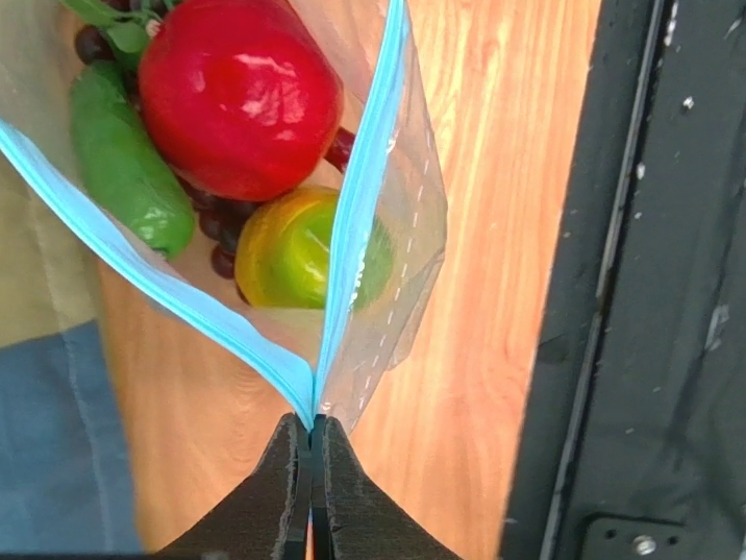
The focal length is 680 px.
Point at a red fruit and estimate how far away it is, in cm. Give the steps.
Position in the image: (240, 81)
Endpoints: (159, 148), (315, 41)
Span in pixels = √((315 − 159)² + (148 − 41)²) = 189 px
Physical span ≈ 7.0 cm
Distance = focal length × physical span ÷ span in pixels = 680 × 7.0 ÷ 189 = 25.2 cm
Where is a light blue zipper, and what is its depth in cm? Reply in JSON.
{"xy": [355, 233], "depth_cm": 15.1}
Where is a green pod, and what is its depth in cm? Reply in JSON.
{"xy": [128, 180], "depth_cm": 26.6}
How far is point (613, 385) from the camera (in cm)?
40.5
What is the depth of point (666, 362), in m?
0.401
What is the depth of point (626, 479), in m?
0.414
